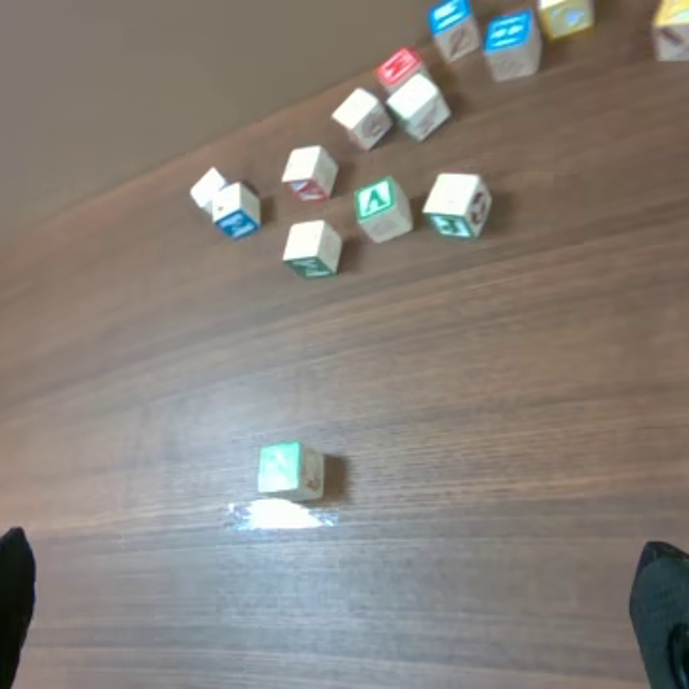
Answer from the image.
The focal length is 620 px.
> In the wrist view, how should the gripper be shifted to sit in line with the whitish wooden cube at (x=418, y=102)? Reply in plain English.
Before approaching the whitish wooden cube at (x=418, y=102), the arm must first move 6.0 centimeters right and 4.3 centimeters up.
